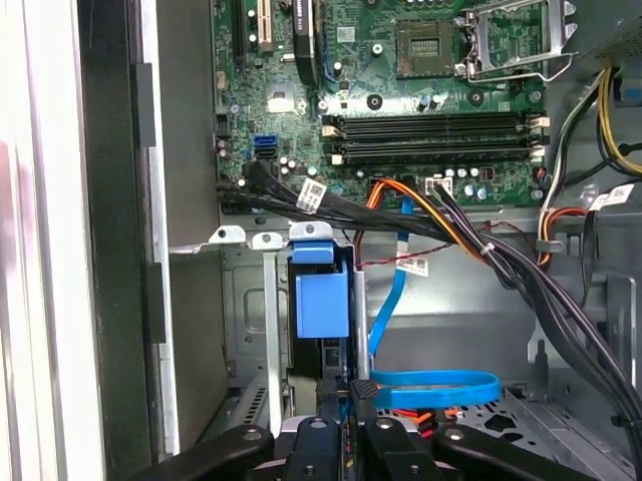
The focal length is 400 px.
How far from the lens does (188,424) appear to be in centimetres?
21.4

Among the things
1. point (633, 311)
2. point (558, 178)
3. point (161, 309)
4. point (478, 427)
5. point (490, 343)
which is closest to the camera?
point (161, 309)

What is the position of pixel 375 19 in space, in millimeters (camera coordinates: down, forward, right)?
(-169, 296, 43)

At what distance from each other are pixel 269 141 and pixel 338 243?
0.15 meters

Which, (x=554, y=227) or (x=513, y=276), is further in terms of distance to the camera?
(x=554, y=227)

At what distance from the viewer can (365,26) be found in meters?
0.30

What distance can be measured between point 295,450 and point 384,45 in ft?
0.94

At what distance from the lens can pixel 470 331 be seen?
319mm

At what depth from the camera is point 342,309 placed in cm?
16.4

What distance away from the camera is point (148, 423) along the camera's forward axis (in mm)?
152

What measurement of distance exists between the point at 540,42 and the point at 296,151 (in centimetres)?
19.6

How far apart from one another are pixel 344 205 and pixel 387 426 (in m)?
0.14

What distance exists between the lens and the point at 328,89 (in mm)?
299

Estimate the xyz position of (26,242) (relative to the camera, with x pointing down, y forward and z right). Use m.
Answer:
(-0.003, 0.332, -0.246)

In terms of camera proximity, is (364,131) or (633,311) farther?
(364,131)

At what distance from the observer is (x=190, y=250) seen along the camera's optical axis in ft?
0.55

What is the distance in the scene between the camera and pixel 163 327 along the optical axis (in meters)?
0.15

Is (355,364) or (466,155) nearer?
(355,364)

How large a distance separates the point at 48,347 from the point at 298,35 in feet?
1.05

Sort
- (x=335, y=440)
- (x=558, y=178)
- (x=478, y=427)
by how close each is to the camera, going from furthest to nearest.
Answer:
(x=558, y=178)
(x=478, y=427)
(x=335, y=440)

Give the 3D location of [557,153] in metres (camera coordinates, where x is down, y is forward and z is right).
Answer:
(-0.067, 0.291, 0.176)

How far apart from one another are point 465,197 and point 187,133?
20.0cm

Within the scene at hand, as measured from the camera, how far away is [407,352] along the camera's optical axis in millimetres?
323
